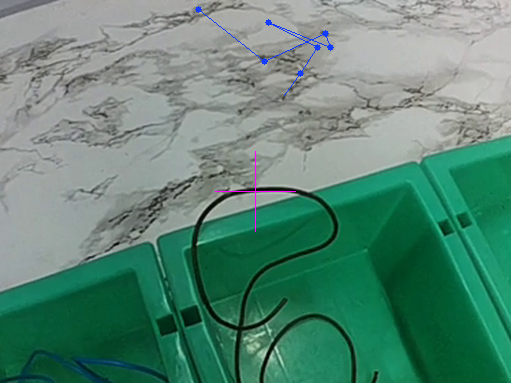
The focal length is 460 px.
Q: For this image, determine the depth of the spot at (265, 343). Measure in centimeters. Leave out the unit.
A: 23.3
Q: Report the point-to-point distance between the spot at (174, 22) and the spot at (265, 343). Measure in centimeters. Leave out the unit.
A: 25.9
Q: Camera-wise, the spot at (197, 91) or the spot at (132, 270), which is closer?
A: spot at (132, 270)
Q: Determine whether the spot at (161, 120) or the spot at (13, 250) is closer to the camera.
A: spot at (13, 250)
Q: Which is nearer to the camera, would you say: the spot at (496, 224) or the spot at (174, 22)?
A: spot at (496, 224)
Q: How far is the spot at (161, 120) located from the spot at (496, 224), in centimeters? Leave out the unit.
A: 23.3
